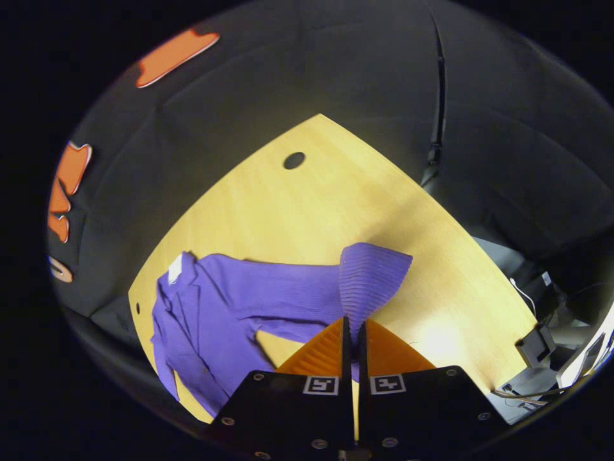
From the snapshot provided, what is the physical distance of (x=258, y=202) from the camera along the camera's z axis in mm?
421

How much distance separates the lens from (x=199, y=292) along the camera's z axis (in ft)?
1.28

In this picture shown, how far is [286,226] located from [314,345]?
27.2cm

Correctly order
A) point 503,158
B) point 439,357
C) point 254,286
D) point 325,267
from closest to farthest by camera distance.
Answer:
point 439,357
point 325,267
point 254,286
point 503,158

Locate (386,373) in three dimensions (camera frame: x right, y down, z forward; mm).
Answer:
(32, 73, 66)

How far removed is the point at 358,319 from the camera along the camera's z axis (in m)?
0.13

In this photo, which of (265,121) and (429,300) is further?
(265,121)

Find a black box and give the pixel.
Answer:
(535, 346)

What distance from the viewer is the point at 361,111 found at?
0.46 metres

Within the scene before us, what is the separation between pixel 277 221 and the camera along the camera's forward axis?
1.226 ft

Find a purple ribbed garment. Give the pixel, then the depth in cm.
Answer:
[219,314], 34.2 cm

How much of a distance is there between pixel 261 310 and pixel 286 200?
0.750ft

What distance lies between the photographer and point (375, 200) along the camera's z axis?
30.4 cm

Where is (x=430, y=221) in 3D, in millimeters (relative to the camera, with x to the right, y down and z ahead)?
(171, -16, 250)

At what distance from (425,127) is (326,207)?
529mm

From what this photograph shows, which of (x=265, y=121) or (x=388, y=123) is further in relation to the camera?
(x=388, y=123)

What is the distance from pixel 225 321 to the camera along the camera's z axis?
12.86 inches

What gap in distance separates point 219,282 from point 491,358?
0.47 m

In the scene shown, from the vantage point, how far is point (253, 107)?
0.38 metres

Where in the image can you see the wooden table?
[320, 210]
